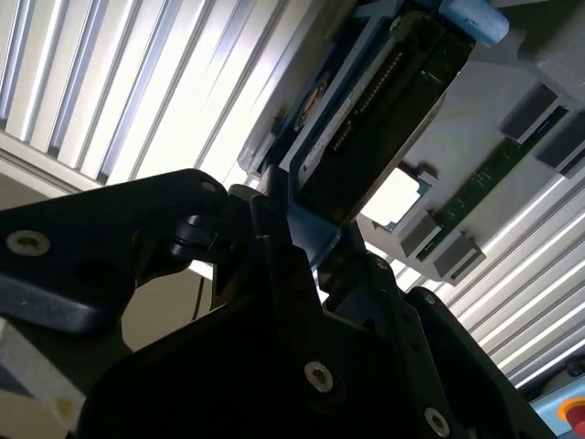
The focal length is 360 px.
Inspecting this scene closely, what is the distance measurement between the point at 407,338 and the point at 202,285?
0.879 ft

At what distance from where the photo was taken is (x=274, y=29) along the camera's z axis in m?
0.232

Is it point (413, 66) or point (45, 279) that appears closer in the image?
point (45, 279)

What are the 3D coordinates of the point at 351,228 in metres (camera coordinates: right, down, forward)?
(0.022, 0.004, 0.135)

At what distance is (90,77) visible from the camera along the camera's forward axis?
251mm

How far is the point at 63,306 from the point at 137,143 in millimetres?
236

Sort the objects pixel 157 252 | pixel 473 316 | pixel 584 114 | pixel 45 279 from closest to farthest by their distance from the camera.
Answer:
pixel 45 279 → pixel 157 252 → pixel 584 114 → pixel 473 316

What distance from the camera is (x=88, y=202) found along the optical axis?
8.3cm

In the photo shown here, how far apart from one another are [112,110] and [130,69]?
0.109ft

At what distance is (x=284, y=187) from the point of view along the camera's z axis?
131 millimetres

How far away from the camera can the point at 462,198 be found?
26.6cm

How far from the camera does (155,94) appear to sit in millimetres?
255

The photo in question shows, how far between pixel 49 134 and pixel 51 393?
0.899 ft

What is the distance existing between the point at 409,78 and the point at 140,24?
206mm

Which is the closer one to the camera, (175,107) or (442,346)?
(442,346)

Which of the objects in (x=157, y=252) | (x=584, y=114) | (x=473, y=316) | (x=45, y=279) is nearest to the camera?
(x=45, y=279)

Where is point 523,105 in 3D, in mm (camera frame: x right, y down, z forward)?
(156, -76, 241)

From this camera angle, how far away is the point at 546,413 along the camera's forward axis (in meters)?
0.355

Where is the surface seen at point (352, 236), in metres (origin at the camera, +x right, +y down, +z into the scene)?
(0.022, 0.006, 0.130)

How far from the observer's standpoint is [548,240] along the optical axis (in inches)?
11.78

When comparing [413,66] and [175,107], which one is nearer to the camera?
[413,66]

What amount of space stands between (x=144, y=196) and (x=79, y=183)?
0.787ft

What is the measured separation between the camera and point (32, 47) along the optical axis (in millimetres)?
244
